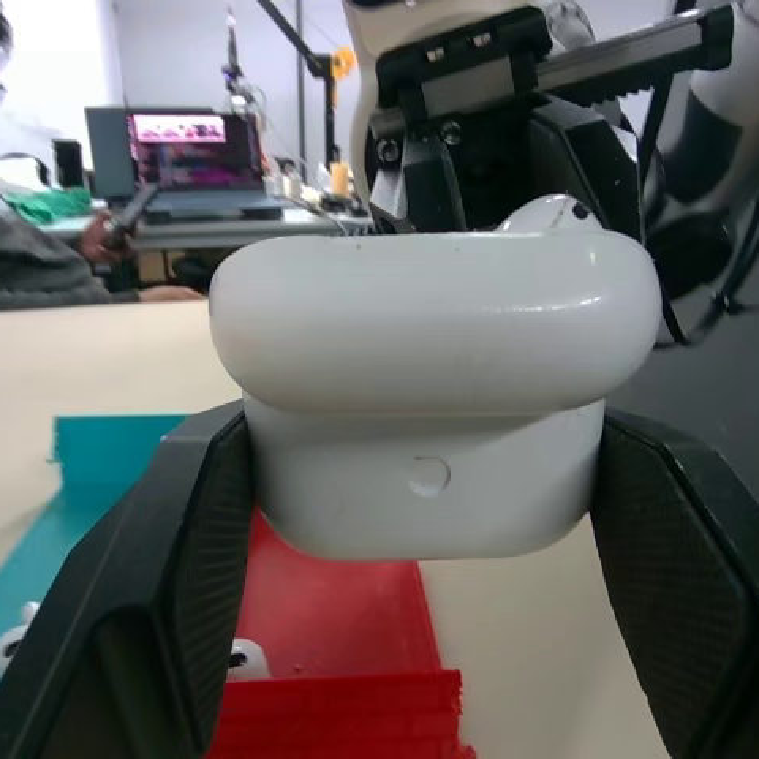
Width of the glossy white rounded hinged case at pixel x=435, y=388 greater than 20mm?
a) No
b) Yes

b

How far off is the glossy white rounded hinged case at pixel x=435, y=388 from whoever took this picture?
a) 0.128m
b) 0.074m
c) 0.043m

b

